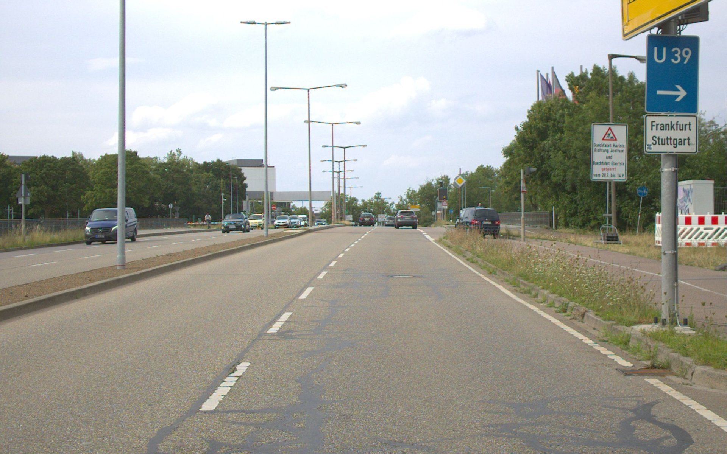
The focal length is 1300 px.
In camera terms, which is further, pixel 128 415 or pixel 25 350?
pixel 25 350

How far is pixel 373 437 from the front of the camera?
8421 millimetres

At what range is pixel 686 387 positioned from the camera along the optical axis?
11.0 meters

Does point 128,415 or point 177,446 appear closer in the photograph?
point 177,446

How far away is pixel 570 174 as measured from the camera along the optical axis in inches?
3044

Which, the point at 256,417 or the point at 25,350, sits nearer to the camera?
the point at 256,417

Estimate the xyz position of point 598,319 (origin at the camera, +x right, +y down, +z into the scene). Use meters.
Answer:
(3.08, 1.25, 16.79)

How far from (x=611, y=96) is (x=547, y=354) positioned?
62.7 m

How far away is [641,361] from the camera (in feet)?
41.6

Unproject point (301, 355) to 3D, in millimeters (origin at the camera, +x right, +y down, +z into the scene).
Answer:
(-598, 1319, 12968)

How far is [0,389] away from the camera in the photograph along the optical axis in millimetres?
10390

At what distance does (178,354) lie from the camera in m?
13.0

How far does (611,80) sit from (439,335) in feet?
213

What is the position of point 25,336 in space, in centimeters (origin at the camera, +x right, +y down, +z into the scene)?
(-378, 128, 1460)

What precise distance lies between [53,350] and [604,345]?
586cm

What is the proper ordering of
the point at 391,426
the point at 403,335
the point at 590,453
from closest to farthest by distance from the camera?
the point at 590,453
the point at 391,426
the point at 403,335

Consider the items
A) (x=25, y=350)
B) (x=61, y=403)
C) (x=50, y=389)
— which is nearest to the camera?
(x=61, y=403)

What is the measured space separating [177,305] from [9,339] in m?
5.18

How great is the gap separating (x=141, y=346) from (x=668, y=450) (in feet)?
22.7

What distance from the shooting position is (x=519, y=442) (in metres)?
8.35

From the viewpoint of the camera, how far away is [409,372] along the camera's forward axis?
1168 centimetres

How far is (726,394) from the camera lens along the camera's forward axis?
10605 millimetres

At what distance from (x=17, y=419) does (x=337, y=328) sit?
7.17 metres
